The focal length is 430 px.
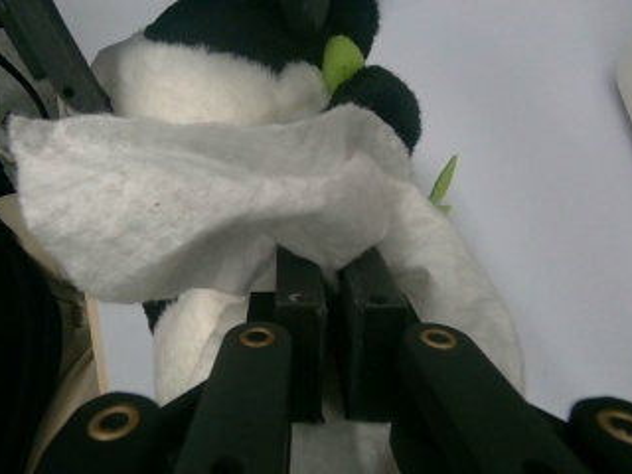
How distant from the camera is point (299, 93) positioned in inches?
5.34

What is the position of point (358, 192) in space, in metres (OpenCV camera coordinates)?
(0.008, -0.009, 0.084)

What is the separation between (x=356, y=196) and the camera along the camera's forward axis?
84 mm

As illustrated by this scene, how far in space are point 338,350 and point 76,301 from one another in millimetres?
361

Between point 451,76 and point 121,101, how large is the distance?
246 millimetres

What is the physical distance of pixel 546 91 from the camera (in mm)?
298

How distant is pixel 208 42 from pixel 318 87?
0.122ft

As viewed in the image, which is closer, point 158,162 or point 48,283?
point 158,162

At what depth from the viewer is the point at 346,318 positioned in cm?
8.2

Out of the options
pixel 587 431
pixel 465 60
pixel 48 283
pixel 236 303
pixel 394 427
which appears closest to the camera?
pixel 587 431

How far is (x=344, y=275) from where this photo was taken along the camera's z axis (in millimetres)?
89

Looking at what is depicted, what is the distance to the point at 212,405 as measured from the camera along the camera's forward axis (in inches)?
2.09

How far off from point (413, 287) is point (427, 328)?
0.02m

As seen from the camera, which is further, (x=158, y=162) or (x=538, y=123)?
(x=538, y=123)

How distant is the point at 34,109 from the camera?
1189 mm

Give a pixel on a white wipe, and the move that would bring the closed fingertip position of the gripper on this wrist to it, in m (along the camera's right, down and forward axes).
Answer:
(198, 212), offset (-0.020, -0.011, -0.040)

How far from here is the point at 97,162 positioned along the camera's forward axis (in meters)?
0.07

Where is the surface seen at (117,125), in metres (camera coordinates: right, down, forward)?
(-0.034, -0.019, 0.071)
